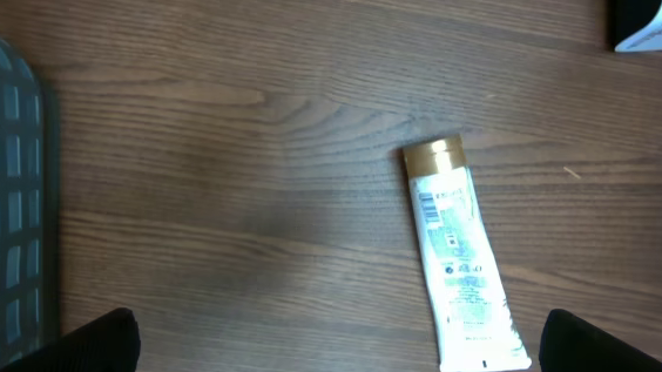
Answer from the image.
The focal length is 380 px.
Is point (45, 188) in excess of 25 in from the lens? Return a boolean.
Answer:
False
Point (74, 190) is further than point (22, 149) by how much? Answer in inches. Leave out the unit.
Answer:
2.2
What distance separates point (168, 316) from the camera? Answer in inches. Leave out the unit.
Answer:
13.0
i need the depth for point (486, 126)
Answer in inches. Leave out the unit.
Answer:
13.5
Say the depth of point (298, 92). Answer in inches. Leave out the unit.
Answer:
13.0
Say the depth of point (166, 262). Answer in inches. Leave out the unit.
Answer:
12.9
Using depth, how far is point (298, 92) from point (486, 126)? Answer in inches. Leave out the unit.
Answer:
6.7
